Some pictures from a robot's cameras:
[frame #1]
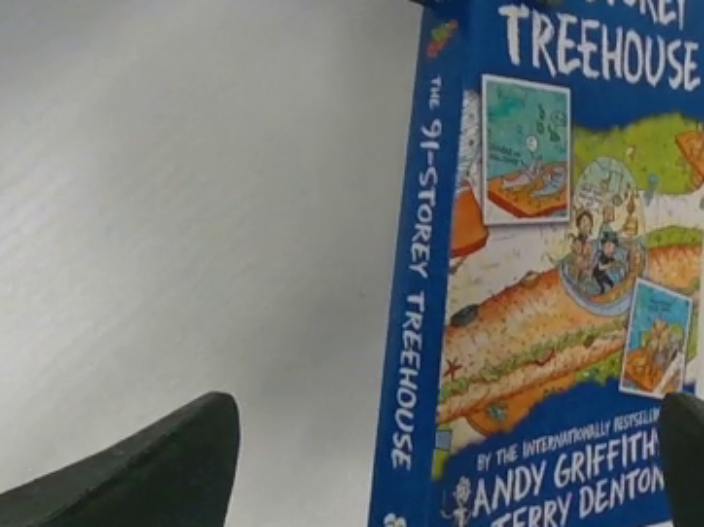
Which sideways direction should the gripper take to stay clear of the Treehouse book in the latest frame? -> left
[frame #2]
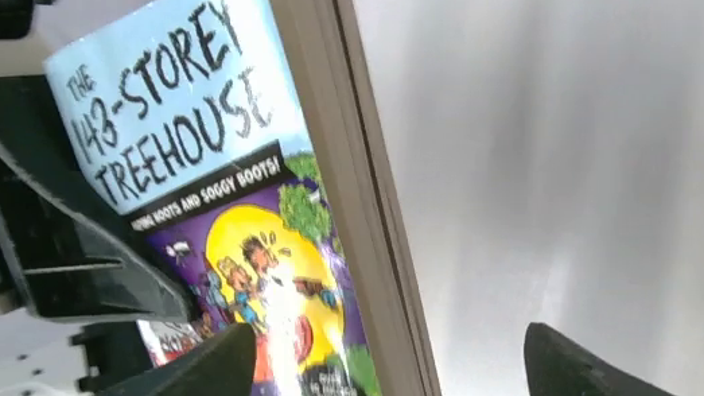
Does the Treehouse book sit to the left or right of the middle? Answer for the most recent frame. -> left
